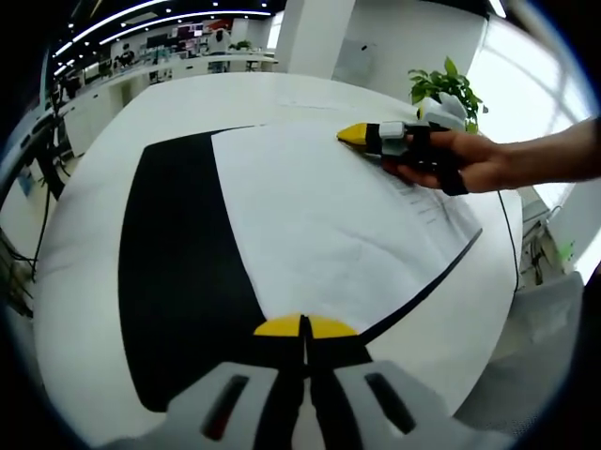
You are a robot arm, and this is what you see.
* **sensor-to-spot at (281, 196) distance (centimeters):** 18.8
* **the sheet @ (319, 216) → the spot at (194, 377) length (centimeters):** 16.5
* **the spot at (194, 377) z-depth (centimeters):** 8.1
* **estimated depth of the sheet @ (319, 216) (centimeters):** 18.0
* **the spot at (312, 111) distance from viewpoint (centimeters):** 39.4
* **the spot at (259, 154) z-depth (centimeters):** 23.1
* **the spot at (433, 352)–the spot at (281, 196) distance (centimeters):** 20.5
